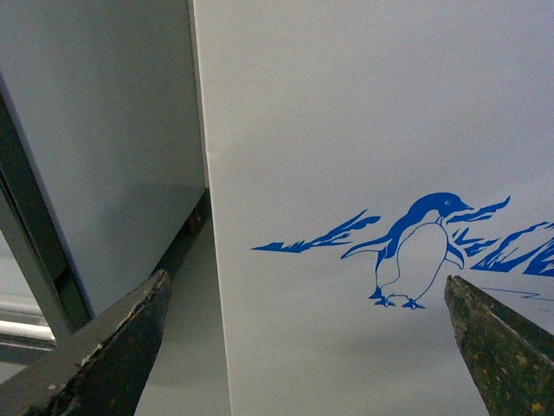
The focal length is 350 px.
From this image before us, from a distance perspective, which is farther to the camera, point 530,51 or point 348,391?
point 348,391

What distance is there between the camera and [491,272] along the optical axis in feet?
0.969

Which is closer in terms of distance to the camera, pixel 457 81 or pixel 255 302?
pixel 457 81

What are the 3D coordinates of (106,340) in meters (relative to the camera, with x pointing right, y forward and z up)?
(-0.034, 0.069, -0.026)

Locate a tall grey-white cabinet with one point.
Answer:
(105,129)

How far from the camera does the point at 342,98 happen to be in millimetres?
229

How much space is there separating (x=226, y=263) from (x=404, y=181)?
17.9cm

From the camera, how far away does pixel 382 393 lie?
39.9 cm

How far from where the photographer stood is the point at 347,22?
8.05 inches

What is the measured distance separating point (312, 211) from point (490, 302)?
0.203 metres

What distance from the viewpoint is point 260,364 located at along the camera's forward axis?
403mm

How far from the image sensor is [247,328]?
14.85 inches

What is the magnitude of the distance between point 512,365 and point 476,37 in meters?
0.197

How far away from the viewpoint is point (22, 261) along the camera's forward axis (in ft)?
1.401

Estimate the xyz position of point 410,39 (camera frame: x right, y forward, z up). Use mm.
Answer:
(80, 205, 104)

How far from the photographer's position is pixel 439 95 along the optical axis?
0.221 metres

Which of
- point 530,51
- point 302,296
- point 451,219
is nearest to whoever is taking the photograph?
point 530,51

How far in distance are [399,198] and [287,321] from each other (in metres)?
0.176
